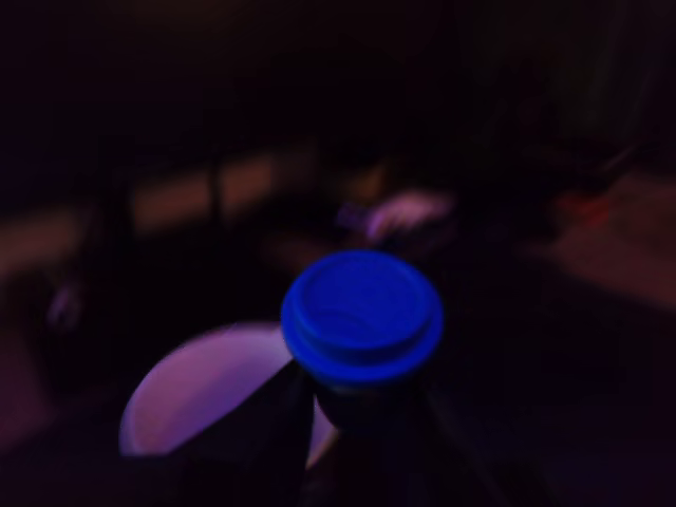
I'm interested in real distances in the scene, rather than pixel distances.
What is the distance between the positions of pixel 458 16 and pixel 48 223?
1.248ft

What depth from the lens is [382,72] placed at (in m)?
0.384

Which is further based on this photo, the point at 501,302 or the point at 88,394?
the point at 501,302

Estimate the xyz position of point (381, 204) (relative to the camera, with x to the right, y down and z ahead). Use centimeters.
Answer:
(4.1, -5.3, 47.6)

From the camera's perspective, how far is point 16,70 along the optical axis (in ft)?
0.801

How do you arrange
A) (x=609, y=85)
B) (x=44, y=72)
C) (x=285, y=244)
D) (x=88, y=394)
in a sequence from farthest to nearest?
1. (x=609, y=85)
2. (x=285, y=244)
3. (x=88, y=394)
4. (x=44, y=72)

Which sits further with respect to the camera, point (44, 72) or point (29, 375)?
point (29, 375)

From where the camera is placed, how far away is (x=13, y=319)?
34.8 centimetres

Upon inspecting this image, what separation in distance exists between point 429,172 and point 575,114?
0.161 meters

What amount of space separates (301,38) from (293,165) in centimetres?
19.1

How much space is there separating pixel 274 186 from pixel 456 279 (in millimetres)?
236

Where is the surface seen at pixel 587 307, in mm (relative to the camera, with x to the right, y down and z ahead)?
(176, 36, 342)

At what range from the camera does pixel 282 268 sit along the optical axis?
39.8 cm

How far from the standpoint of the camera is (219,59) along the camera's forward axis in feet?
0.998

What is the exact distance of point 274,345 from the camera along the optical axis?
0.711 feet

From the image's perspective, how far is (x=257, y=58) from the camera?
31.9 centimetres

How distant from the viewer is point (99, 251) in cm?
41.0

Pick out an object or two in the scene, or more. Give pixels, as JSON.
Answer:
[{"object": "capsule", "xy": [362, 315]}]
